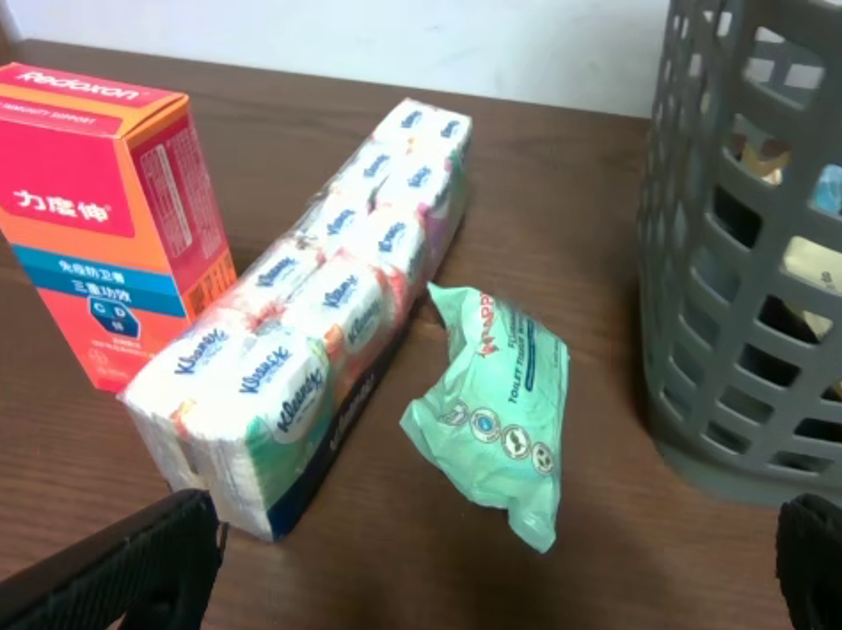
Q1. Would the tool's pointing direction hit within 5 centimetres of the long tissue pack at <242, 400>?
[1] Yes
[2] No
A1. [2]

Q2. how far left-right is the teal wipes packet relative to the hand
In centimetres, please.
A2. 0.7 centimetres left

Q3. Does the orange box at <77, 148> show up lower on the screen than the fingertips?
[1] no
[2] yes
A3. [1]

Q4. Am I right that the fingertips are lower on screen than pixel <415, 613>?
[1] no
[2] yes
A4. [1]

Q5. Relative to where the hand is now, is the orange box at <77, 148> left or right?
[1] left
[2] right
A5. [1]

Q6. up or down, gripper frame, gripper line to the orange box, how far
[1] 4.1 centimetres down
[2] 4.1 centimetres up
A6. [2]

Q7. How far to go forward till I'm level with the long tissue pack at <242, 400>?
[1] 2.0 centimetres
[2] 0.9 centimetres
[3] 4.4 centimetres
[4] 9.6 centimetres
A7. [4]

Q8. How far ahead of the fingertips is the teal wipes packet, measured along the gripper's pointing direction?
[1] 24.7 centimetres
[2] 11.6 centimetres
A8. [2]

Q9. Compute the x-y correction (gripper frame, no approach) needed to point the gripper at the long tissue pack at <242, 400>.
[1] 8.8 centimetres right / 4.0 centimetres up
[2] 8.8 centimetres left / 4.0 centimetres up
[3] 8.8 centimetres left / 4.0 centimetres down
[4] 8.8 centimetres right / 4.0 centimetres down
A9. [3]

